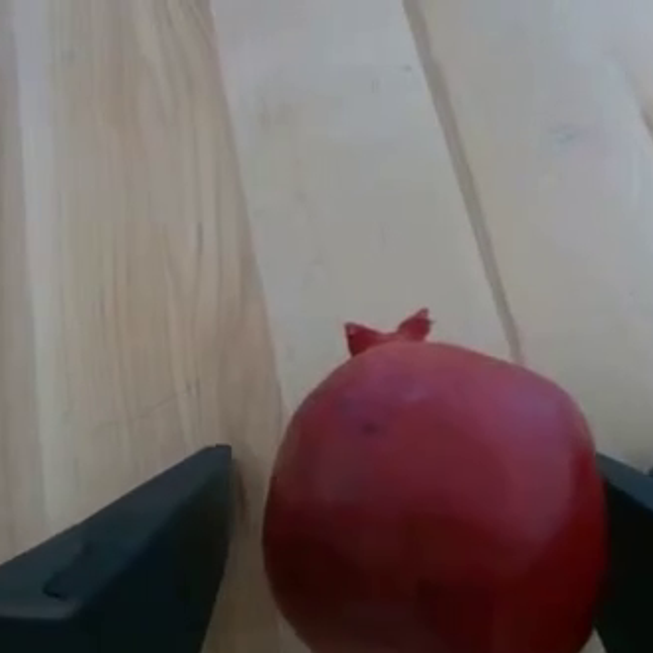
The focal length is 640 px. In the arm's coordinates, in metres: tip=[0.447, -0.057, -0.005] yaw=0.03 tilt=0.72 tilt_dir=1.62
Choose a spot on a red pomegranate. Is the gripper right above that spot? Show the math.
Red pomegranate: pixel (432, 519)
Spot straight below the gripper: (405, 474)
Error right in the image ≈ 0.000 m
Error up in the image ≈ -0.013 m
Image right, in the arm's axes = (cos(yaw), sin(yaw)) = (cos(0.03), sin(0.03)) = (1.000, 0.030)
Image up, in the arm's axes = (-sin(yaw), cos(yaw)) = (-0.030, 1.000)
Move = error right * image right + error up * image up = 0.000 * (1.000, 0.030) + (-0.013) * (-0.030, 1.000) = (0.000, -0.013) m
New position = tip + move = (0.447, -0.057) + (0.000, -0.013) = (0.447, -0.070) m
Distance to move = sqrt(0.000^2 + (-0.013)^2) = 0.013 m
Lined up (within 0.02 m)? 0.013 < 0.02, so yes
